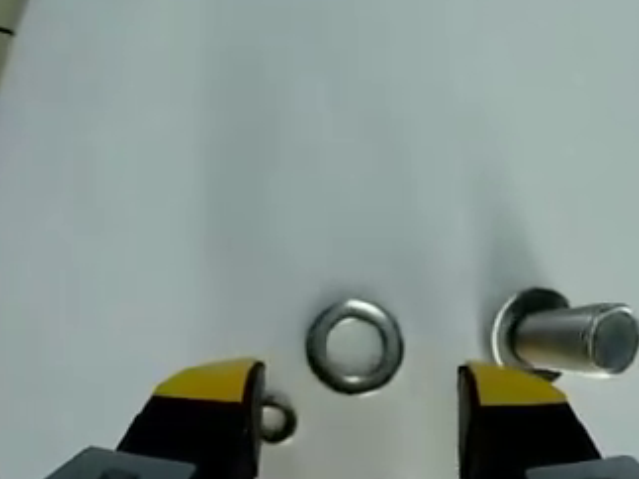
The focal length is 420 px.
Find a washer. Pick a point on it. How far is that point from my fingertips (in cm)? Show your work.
Where the fingertips would meet: pixel (352, 377), depth ~ 12.5 cm
Washer: pixel (351, 309), depth ~ 15.0 cm
Forward = object depth - fingertip depth = 15.0 - 12.5 = 2.5 cm
Right of the fingertips ~ 0.0 cm
Down from the fingertips ~ -1.6 cm
Distance = sqrt(forward**2 + right**2 + down**2) = sqrt(2.5**2 + 0.0**2 + (-1.6)**2) = 3.0 cm
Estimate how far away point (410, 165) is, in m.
0.168
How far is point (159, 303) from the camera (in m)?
0.155
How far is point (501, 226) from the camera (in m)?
0.157
